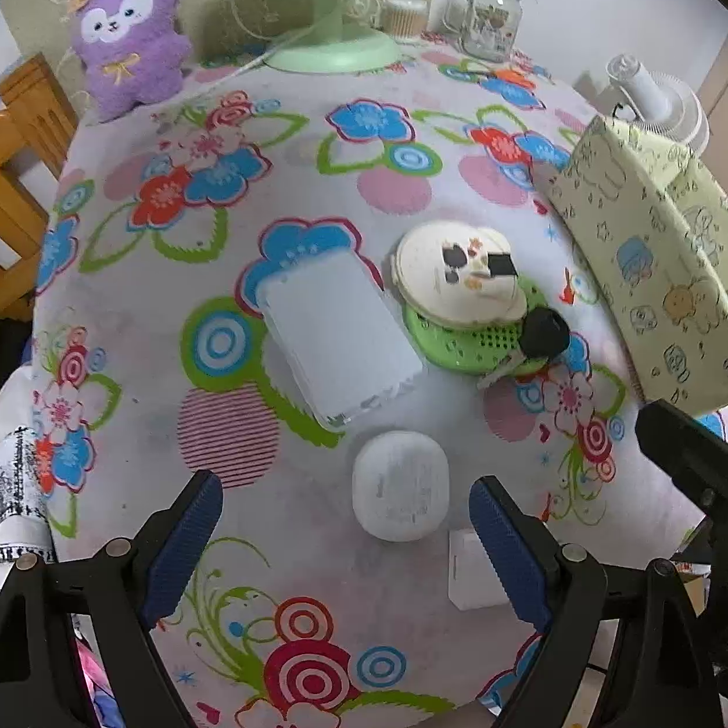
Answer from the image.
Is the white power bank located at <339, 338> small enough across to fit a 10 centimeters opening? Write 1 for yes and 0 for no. 1
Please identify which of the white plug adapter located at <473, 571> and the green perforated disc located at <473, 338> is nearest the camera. white plug adapter
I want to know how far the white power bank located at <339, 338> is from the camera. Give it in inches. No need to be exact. 7
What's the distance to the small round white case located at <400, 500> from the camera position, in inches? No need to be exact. 6
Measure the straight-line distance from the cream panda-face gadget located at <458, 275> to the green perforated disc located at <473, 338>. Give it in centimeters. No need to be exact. 4
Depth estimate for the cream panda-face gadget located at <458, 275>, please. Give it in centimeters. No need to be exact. 19
